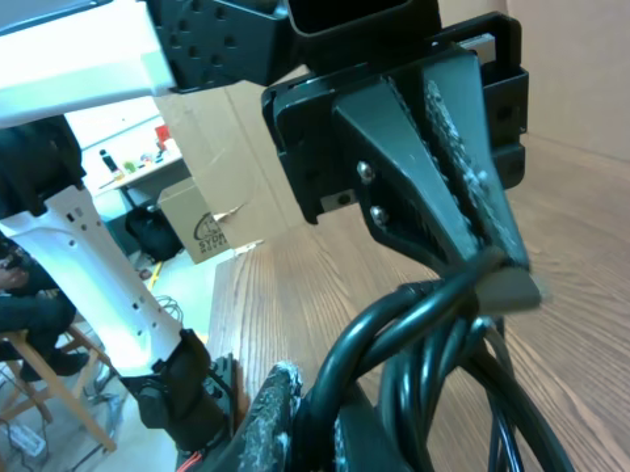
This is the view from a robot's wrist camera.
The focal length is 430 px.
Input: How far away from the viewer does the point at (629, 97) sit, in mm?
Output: Depth: 677 mm.
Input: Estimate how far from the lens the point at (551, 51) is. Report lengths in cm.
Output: Depth: 81.5 cm.
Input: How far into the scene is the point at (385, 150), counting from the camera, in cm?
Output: Somewhere near 13.0 cm.
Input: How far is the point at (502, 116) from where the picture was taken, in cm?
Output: I'd estimate 17.1 cm.
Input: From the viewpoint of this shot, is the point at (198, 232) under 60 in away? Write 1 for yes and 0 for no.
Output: 0
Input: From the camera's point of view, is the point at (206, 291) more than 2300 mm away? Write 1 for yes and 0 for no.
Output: 1
